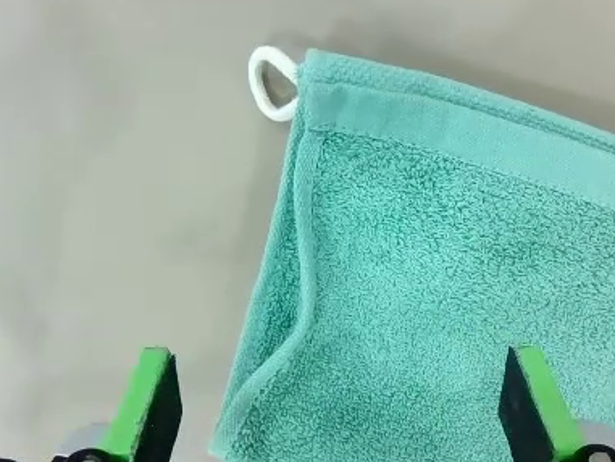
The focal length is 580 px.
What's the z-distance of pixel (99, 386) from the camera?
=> about 0.293 meters
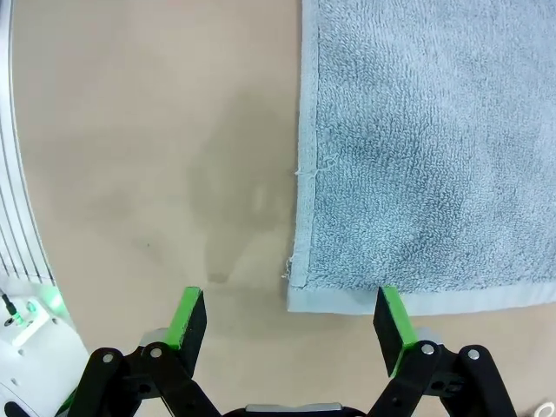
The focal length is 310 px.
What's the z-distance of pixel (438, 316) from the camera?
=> about 0.159 meters
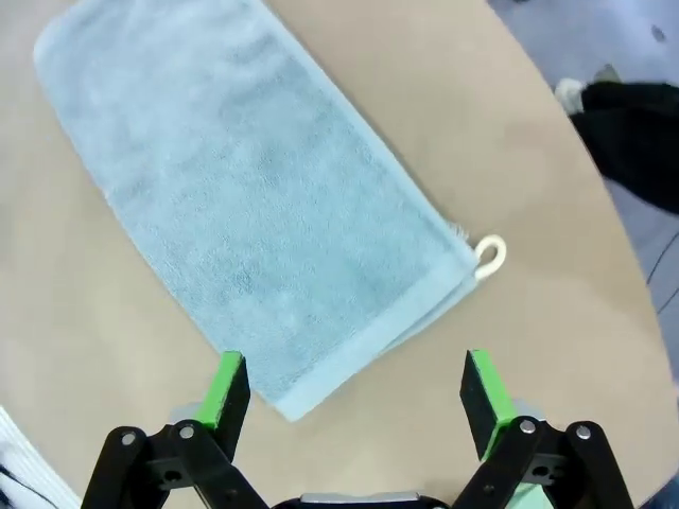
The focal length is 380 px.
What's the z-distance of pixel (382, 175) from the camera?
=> about 0.237 meters
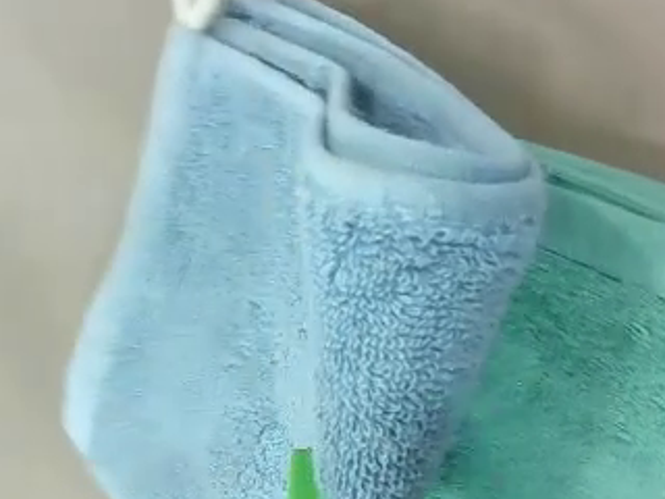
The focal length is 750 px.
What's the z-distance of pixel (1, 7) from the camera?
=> about 0.323 meters
